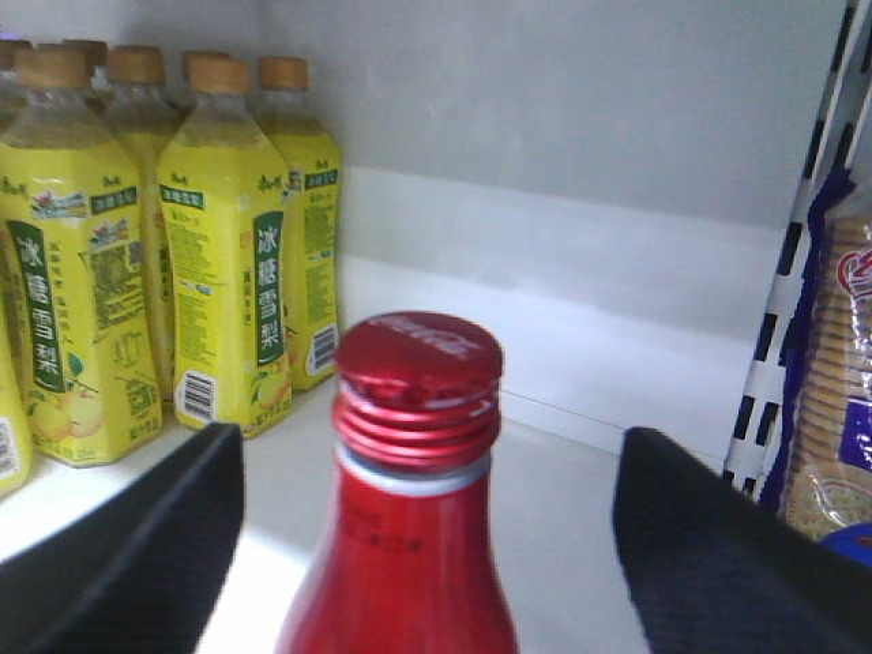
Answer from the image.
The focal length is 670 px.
- Estimate the distance between the fingertips and the yellow label @ (68, 200). Give it in centimeters. A rough figure will do.
- 27 cm
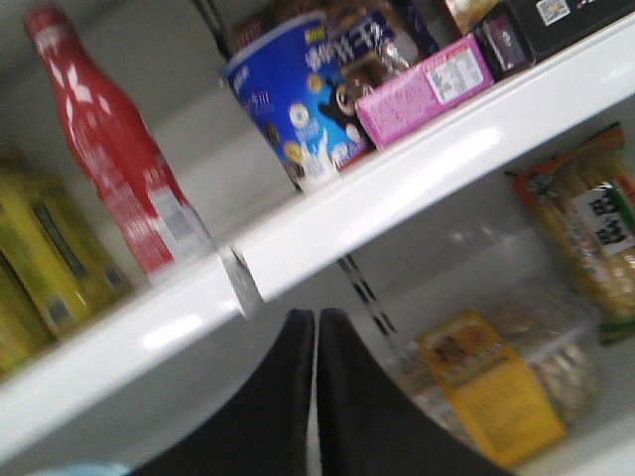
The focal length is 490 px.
- Estimate the distance between the fingertips and the yellow label @ (494, 394). Give it in centimeters. A rough figure will do.
- 35 cm
